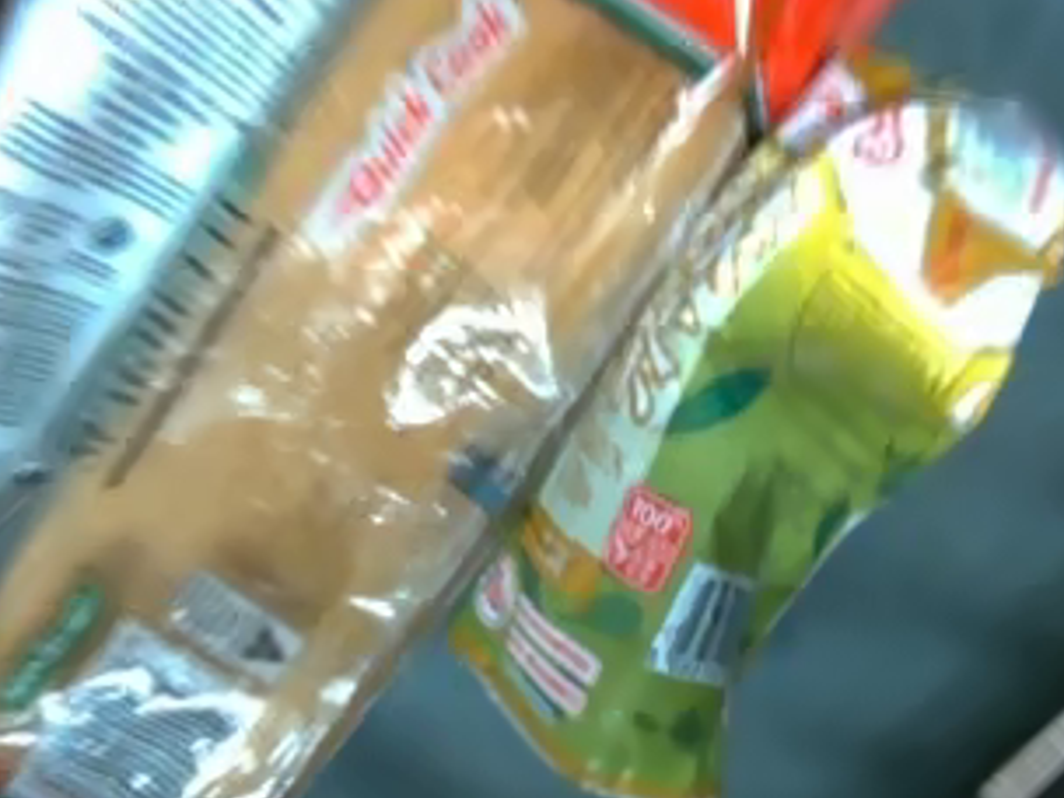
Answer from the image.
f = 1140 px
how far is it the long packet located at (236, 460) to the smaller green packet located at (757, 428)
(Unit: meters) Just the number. 0.091
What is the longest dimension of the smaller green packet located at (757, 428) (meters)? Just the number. 0.132
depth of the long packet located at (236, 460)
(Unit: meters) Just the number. 0.196
